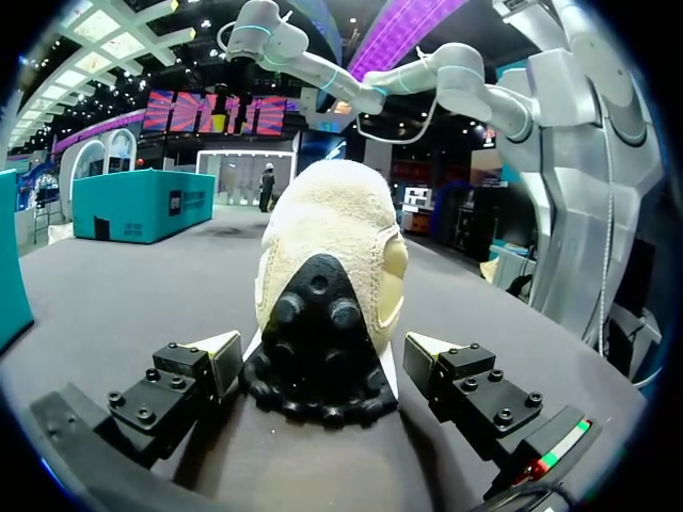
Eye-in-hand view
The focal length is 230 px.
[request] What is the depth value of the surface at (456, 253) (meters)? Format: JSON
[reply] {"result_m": 4.32}
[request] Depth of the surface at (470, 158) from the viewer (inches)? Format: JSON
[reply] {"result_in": 161}
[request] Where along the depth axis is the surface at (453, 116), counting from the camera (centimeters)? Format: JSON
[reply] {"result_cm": 425}
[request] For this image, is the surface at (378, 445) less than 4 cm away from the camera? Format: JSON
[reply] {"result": false}
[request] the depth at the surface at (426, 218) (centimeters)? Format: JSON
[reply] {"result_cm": 564}
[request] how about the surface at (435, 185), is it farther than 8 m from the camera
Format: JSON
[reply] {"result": false}
